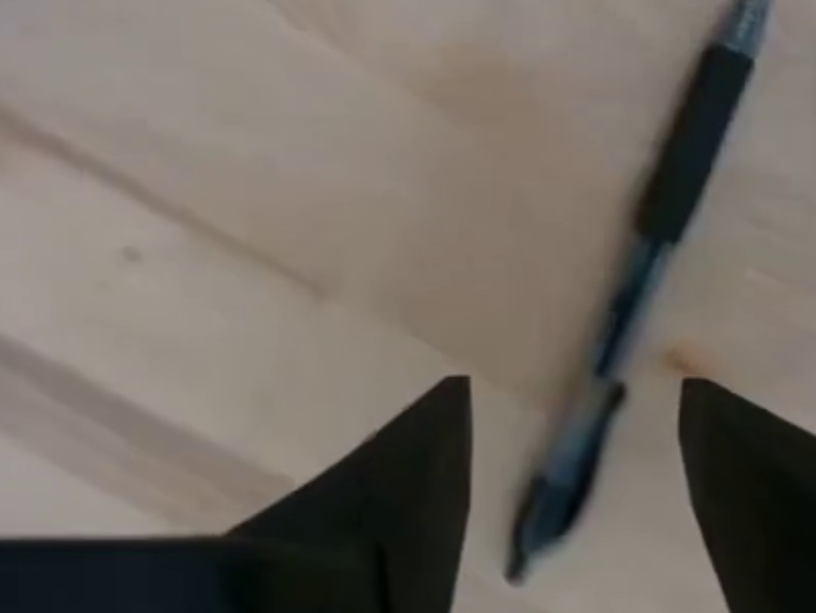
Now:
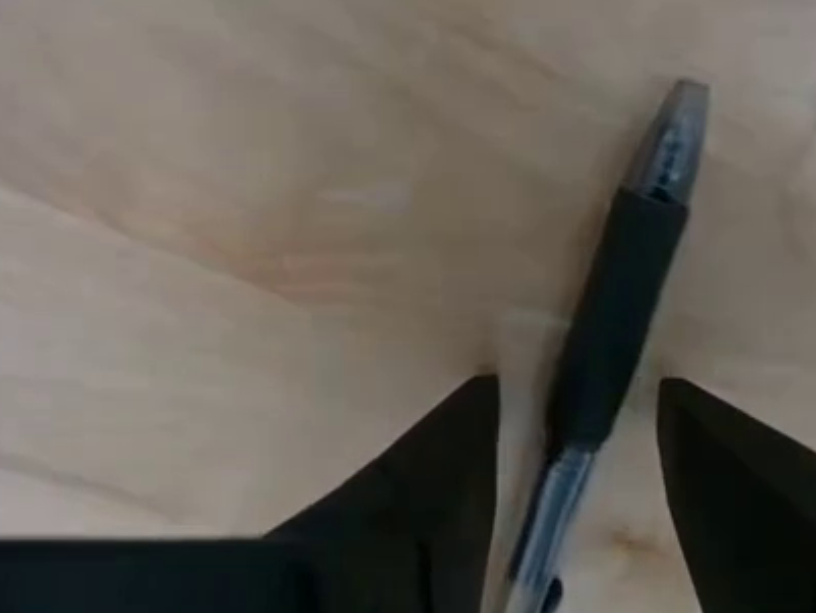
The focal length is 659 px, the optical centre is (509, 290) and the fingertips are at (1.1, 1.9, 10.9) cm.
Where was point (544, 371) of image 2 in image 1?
[633, 188]
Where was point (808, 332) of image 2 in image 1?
out of view
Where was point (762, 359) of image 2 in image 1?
[795, 204]
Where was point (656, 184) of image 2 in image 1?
[734, 45]
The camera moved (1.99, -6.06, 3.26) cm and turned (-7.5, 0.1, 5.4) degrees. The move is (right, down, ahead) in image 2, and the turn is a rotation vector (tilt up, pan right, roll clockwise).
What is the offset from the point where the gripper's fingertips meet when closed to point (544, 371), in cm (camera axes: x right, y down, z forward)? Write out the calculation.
In image 1: (633, 188)
Lens distortion: small
Without the rotation = (633, 188) rotated by (7.5, -0.1, -5.4) degrees = (621, 86)
Shift in y = 86 - 371 = -285 px
Pixels from centre = 86 - 290 = -204 px
Depth = (focal length * move down - pixels from centre * move ahead) / shift = (659 * (-6.06) - (-204) * 3.26) / (-285) = (-3993.54 - (-665.04)) / (-285) = -3328.5 / (-285) = 11.7 cm
Right of the camera = (x - centre x) * depth / focal length = (544 - 509) * 11.7 / 659 = 0.6 cm
Down from the camera = (y - centre y) * depth / focal length = (371 - 290) * 11.7 / 659 = 1.4 cm
Offset = (right, down, depth) - fingertips = (0.6, 1.4, 11.7) - (1.1, 1.9, 10.9) = (-0.5, -0.5, 0.8) cm
Would closing now pinch that exact spot? maybe
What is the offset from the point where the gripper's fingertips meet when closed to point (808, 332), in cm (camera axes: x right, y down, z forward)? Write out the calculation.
In image 1: out of view, so can't triangulate
Depth by eye ≈ 12.3 cm
Right of the camera = (x - centre x) * depth / focal length = (808 - 509) * 12.3 / 659 = 5.6 cm
Down from the camera = (y - centre y) * depth / focal length = (332 - 290) * 12.3 / 659 = 0.8 cm
Offset = (right, down, depth) - fingertips = (5.6, 0.8, 12.3) - (1.1, 1.9, 10.9) = (4.5, -1.1, 1.4) cm
Would closing now pinch that exact spot? no
